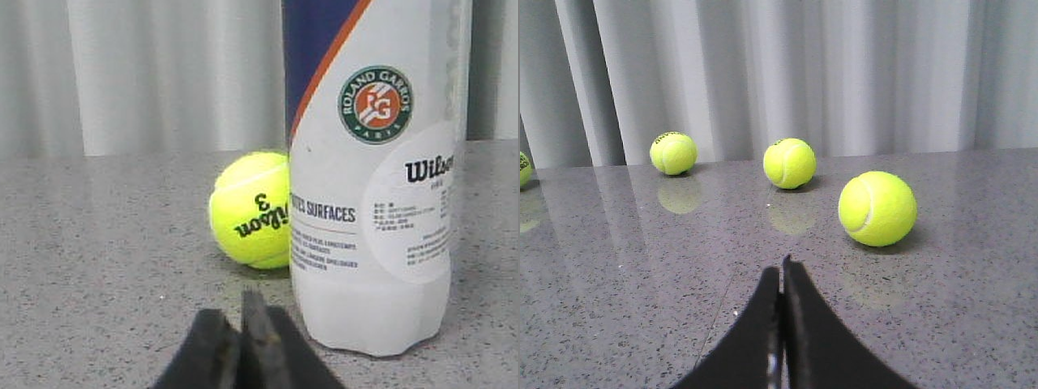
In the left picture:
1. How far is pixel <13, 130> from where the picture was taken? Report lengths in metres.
It's about 0.688 m away.
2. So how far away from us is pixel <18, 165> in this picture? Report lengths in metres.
0.661 m or so.
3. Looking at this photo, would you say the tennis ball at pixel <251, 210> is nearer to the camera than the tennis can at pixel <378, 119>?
no
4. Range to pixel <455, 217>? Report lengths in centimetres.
Estimated at 46.7 cm.
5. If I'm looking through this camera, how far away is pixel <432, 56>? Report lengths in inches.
10.3 in or so.
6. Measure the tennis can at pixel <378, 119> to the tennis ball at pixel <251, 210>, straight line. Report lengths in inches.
Straight line: 4.8 in.
